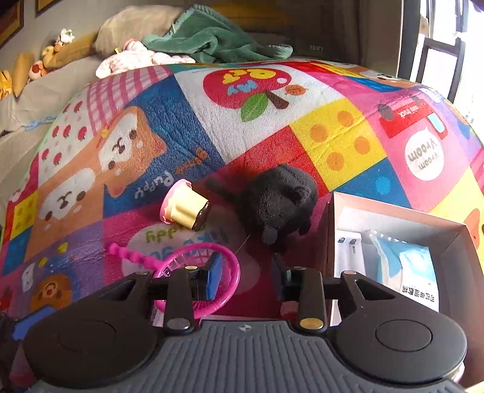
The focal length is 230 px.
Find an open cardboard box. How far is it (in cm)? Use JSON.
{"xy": [399, 209], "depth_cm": 19.9}
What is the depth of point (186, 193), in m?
0.241
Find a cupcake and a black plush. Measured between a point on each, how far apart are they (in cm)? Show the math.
Cupcake: at (184, 209), depth ≈ 23.6 cm
Black plush: at (278, 202), depth ≈ 21.1 cm
Gap in the image plane ≈ 9.6 cm
Depth gap = 23.6 − 21.1 = 2.5 cm
Distance = √(gap in the image plane² + depth gap²) = √(9.6² + 2.5²) = 9.9 cm
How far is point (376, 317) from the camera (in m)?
0.053
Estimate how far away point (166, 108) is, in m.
0.311
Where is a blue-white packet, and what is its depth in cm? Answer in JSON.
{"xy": [405, 266], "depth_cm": 16.8}
